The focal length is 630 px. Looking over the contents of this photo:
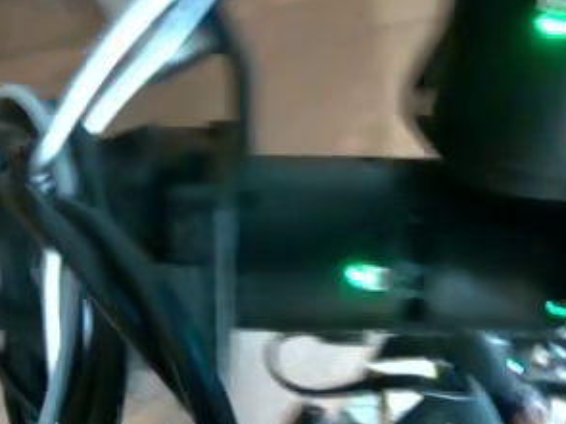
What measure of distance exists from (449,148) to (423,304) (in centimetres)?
4.5

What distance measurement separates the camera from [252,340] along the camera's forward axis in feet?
1.80

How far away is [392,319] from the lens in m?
0.18

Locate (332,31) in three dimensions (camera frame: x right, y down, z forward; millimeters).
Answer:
(53, -196, 697)

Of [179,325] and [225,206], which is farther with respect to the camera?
[225,206]

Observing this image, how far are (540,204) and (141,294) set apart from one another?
12.1 centimetres

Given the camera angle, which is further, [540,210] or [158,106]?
[158,106]

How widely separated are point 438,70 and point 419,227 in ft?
0.14

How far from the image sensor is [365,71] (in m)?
0.79

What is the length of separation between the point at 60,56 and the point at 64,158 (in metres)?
0.25

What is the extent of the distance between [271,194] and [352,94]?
59.0cm

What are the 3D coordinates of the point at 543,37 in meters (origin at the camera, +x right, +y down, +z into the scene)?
(0.055, -0.037, 0.137)

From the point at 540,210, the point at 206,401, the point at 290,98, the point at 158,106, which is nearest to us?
the point at 206,401

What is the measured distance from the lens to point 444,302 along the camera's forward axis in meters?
0.18

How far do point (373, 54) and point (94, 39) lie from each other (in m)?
0.49

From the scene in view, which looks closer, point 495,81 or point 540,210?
point 495,81

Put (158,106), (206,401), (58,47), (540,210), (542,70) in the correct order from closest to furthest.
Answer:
(206,401), (542,70), (540,210), (58,47), (158,106)

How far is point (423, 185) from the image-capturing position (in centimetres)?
18.2

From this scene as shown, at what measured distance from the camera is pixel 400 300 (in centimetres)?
17.9

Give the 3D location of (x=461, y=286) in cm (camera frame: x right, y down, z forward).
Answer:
(4.9, 2.1, 17.6)

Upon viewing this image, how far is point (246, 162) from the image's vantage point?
0.19 meters

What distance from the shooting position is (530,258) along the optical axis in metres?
0.17

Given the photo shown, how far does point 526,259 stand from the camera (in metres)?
0.17
